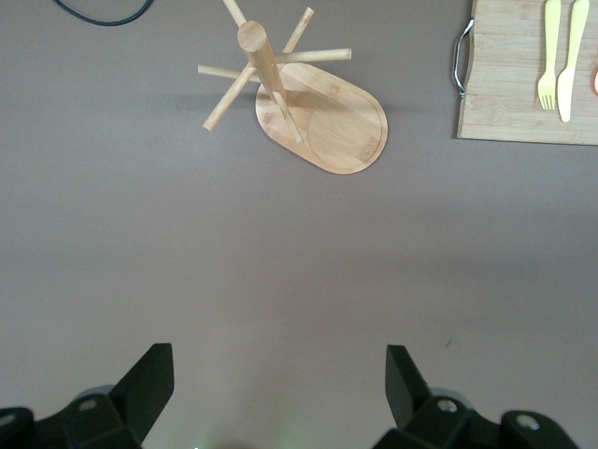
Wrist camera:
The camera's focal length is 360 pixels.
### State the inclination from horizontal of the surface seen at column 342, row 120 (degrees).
1

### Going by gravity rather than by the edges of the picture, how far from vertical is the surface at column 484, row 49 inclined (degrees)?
89

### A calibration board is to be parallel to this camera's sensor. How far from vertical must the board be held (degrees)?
80

